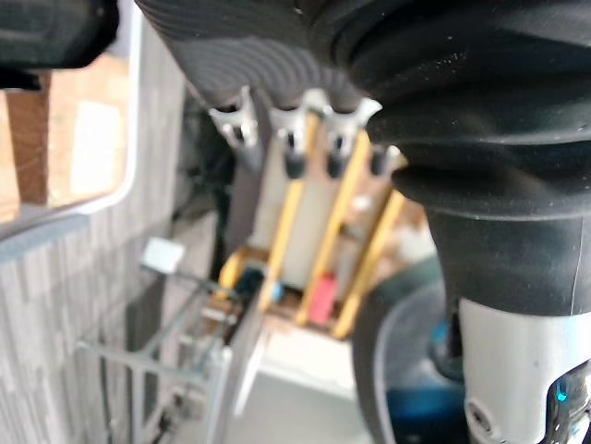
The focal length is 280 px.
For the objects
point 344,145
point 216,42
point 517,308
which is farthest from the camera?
point 344,145

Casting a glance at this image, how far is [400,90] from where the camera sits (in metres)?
0.062

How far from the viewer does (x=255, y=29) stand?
2.96 inches

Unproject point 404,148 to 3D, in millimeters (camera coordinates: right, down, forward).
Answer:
(24, -20, 69)

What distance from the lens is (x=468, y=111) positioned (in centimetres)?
5.0

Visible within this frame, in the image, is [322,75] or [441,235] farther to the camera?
[322,75]

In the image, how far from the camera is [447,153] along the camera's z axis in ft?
0.200

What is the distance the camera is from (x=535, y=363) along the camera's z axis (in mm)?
63

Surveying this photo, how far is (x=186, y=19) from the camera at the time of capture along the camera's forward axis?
7.7 cm

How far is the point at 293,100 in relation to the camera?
109mm

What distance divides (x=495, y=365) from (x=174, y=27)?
121 millimetres

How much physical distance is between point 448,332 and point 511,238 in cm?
3.9

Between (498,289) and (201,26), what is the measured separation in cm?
10.0

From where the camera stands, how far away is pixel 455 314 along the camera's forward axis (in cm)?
7.8

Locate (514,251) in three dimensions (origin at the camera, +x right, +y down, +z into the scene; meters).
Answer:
(0.045, 0.004, 0.061)

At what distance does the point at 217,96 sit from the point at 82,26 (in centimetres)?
35.1

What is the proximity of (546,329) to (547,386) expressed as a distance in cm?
1.8

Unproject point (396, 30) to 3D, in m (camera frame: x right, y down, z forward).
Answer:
(0.017, -0.039, 0.055)

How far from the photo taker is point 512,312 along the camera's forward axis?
6.2cm

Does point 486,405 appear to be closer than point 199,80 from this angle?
Yes

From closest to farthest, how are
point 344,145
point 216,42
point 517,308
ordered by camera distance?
point 517,308
point 216,42
point 344,145

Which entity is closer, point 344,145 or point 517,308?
point 517,308
